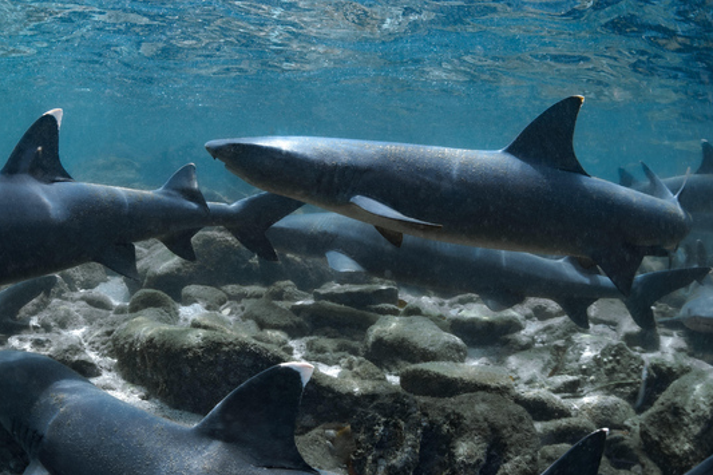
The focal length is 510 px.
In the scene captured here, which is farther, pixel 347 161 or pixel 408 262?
pixel 408 262

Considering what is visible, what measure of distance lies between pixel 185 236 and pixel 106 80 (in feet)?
113

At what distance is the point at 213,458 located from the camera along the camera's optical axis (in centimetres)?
306

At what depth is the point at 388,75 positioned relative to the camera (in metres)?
28.9

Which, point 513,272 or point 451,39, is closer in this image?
point 513,272

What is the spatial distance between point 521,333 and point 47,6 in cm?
1982

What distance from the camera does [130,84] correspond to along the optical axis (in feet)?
115

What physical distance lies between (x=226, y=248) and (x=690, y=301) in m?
7.45

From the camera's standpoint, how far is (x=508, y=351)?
6.97m

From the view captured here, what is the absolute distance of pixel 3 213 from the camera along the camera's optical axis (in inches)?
163

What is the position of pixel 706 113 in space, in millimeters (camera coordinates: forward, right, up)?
(30347, 19595, 6998)

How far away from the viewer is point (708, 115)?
3106 centimetres

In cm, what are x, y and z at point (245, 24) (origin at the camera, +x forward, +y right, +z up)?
(2036, -452, 859)

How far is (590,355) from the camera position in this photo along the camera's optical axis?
19.9 feet

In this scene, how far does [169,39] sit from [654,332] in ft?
72.4

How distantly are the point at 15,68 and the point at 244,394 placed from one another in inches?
1401

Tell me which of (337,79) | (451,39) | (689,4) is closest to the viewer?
(689,4)

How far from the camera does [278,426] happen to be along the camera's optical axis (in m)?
3.04

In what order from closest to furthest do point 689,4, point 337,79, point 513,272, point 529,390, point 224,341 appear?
point 224,341, point 529,390, point 513,272, point 689,4, point 337,79

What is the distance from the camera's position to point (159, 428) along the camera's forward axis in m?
3.30

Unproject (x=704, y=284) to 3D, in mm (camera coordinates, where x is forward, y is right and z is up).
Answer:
(9149, 5862, -794)

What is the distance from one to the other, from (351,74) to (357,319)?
25060 millimetres

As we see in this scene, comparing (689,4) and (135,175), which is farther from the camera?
(135,175)
